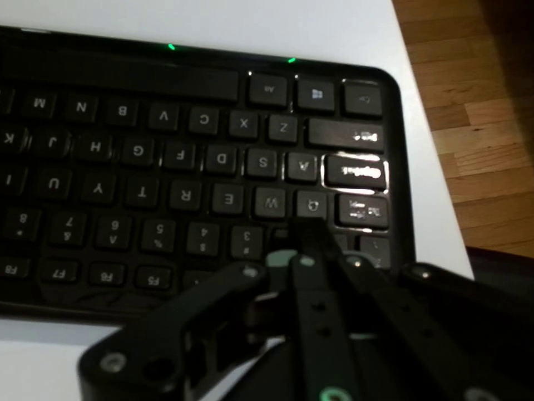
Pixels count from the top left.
Q1. How far from the keyboard at [97, 165] is the long space bar at [84, 70]? Roughly is fine. Spell it out.
A1. two inches

Q2. How long is the long space bar at [84, 70], measured along its longest visible side? Roughly is fine. Spell it out.
A2. four inches

Q3. Camera-to-long space bar at [84, 70] range? Roughly is fine. Spell it out.
A3. eight inches

